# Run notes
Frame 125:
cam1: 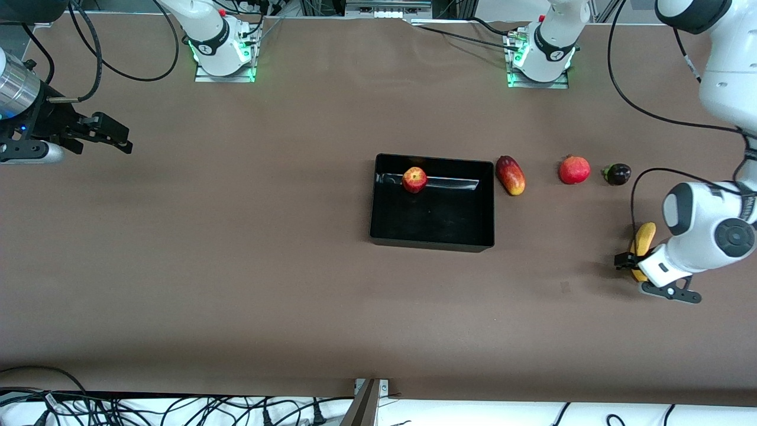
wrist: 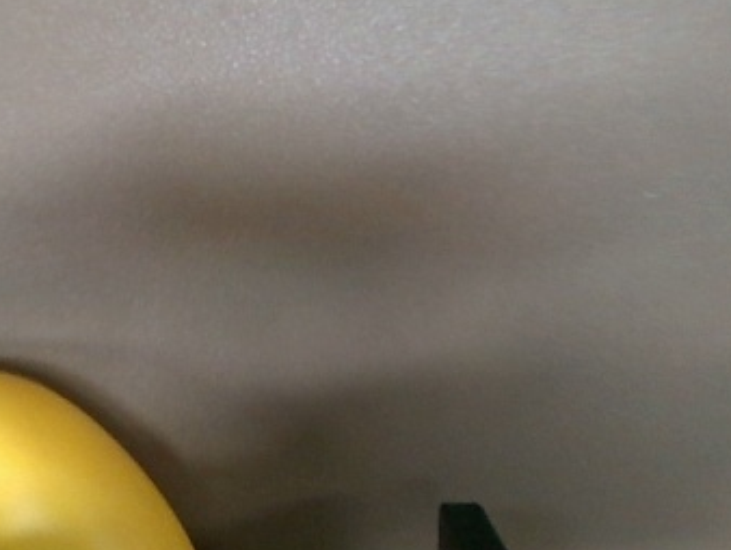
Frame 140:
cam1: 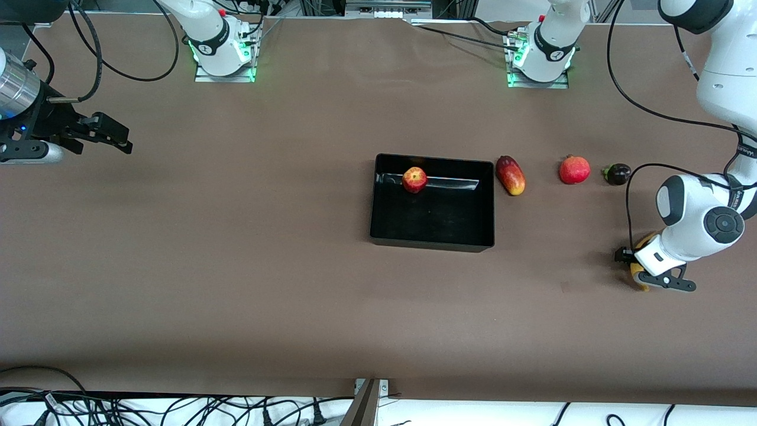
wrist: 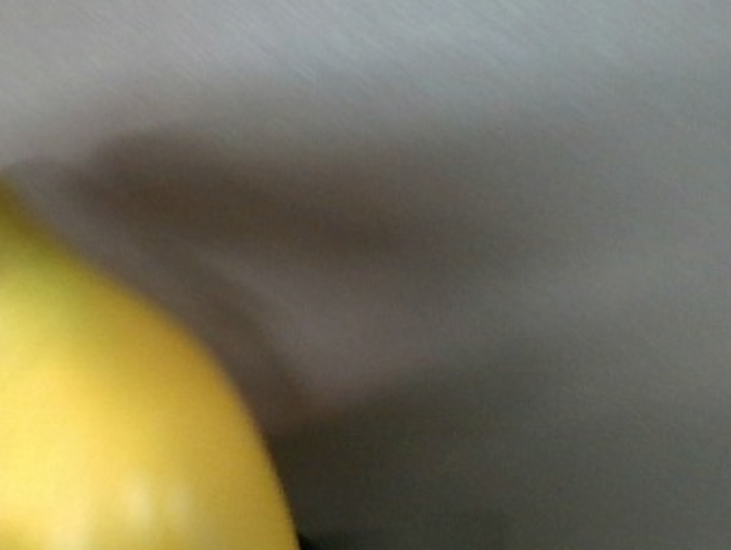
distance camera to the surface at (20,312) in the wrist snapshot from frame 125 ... 16.2 cm.
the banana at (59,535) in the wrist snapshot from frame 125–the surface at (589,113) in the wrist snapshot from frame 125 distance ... 12.2 cm.
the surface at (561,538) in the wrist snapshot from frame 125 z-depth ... 17.5 cm.
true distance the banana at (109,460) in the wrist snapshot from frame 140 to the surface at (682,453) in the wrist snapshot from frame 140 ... 9.6 cm.
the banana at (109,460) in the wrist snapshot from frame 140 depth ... 9.7 cm.
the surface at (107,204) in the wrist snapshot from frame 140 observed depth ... 13.5 cm.
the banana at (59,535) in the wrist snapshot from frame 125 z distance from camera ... 14.6 cm.
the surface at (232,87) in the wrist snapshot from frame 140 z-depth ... 13.2 cm.
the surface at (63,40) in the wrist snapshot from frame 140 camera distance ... 12.9 cm.
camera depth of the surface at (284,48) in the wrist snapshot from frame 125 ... 15.2 cm.
